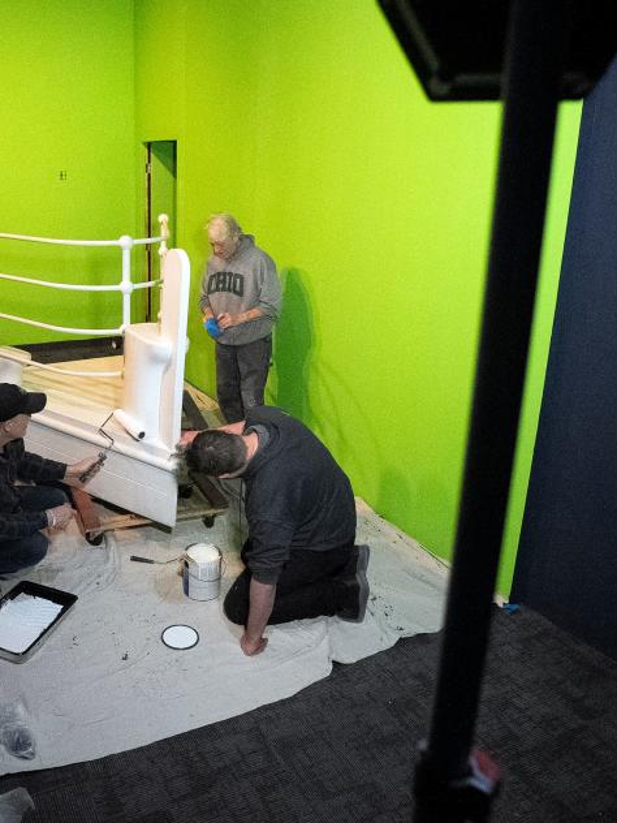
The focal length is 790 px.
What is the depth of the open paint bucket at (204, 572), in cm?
319.1
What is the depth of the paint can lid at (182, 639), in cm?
297.7
